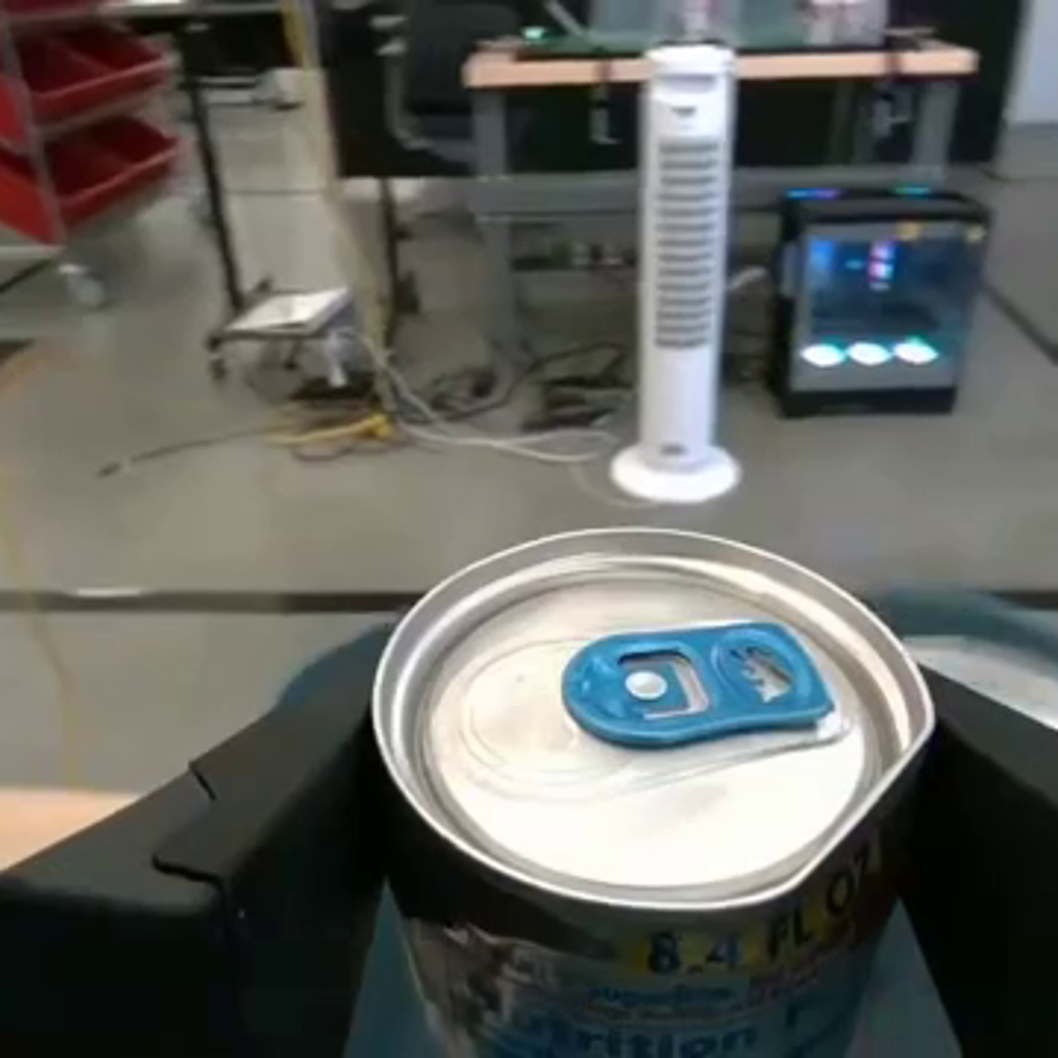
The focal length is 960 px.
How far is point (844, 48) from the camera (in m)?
2.285
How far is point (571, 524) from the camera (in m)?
2.069
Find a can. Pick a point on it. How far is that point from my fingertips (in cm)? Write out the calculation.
Where the fingertips would meet: pixel (635, 705), depth ≈ 11.0 cm
Can: pixel (650, 703), depth ≈ 8.9 cm
Ahead = object depth − fingertip depth = 8.9 − 11.0 = -2.1 cm
Right of the fingertips ≈ 0.0 cm
Down from the fingertips ≈ -0.4 cm
Straight-line distance = √(ahead² + right² + down²) = √((-2.1)² + 0.0² + (-0.4)²) = 2.1 cm
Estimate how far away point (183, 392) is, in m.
2.725
